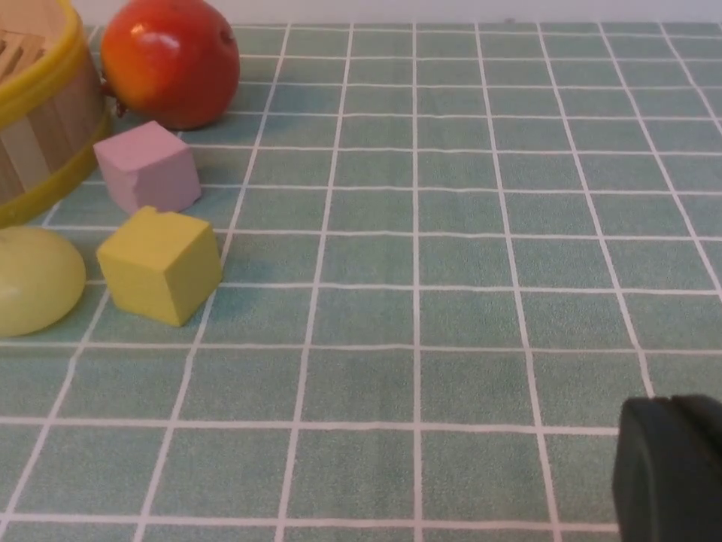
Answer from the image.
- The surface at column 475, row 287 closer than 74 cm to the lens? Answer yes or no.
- Yes.
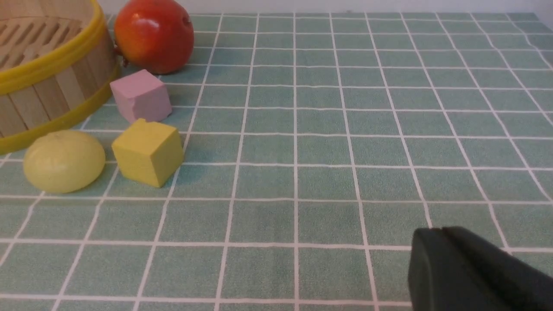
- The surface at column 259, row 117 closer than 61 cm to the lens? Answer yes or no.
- Yes.
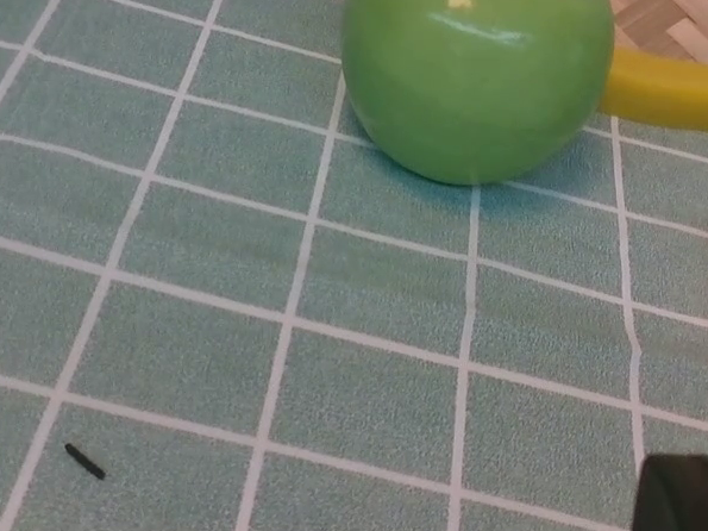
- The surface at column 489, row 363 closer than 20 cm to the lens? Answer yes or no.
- No.
